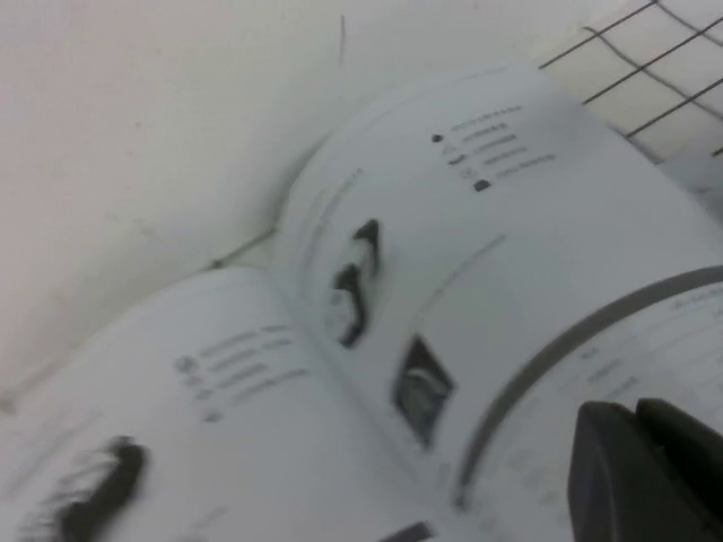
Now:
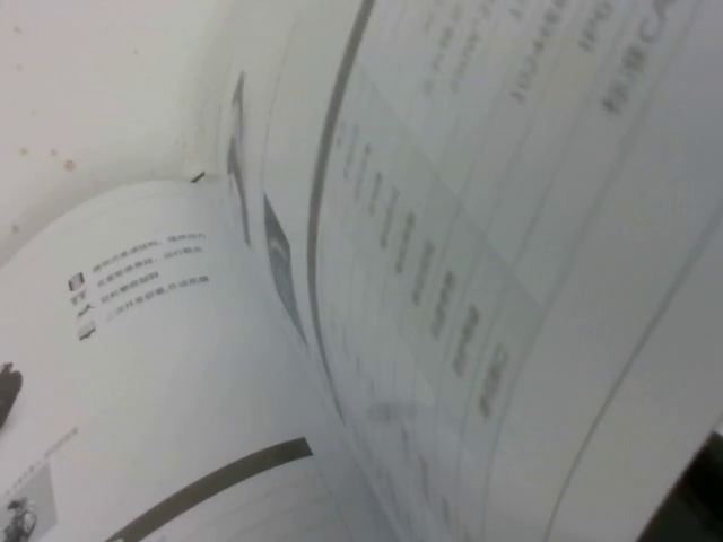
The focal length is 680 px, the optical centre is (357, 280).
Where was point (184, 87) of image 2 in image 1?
[281, 179]
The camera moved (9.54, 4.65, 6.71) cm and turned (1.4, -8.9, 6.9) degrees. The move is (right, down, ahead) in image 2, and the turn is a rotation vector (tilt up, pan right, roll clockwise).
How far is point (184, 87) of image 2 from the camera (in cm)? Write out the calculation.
Same point in image 1: (281, 179)
Lens distortion: small
Without the rotation = (281, 179) rotated by (-1.4, 8.9, -6.9) degrees = (376, 200)
Parallax in x = 376 - 184 = 192 px
Pixels from centre = 376 - 357 = 19 px
Depth = (focal length * move right - pixels from centre * move ahead) / parallax = (680 * 9.54 - 19 * 6.71) / 192 = (6487.2 - 127.49) / 192 = 6359.71 / 192 = 33.1 cm
